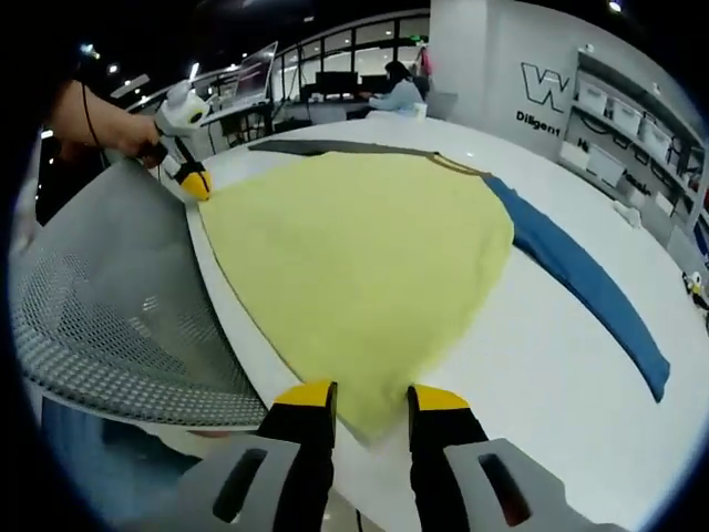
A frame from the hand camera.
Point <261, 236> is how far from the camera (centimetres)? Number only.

21.8

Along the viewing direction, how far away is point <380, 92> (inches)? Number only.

73.0

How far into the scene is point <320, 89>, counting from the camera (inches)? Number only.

84.0

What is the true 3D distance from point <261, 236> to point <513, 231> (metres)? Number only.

0.274

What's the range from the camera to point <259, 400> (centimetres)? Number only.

11.9

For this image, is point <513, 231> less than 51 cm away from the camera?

yep

